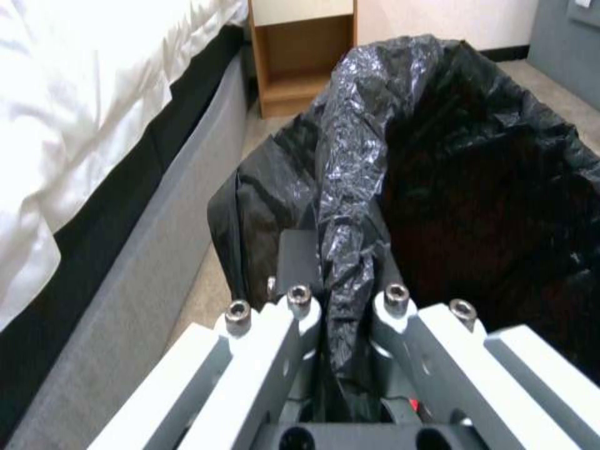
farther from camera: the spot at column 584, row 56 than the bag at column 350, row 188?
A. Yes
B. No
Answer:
A.
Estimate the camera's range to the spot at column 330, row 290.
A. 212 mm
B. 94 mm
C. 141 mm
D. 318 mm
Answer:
B.
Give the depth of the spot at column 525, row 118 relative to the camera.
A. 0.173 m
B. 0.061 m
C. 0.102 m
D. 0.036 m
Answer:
A.
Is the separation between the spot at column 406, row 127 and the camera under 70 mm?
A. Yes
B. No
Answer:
B.
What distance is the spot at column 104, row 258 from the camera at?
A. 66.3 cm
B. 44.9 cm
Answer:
B.
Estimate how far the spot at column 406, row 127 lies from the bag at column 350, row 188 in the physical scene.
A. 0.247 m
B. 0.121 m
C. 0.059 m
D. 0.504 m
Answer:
C.
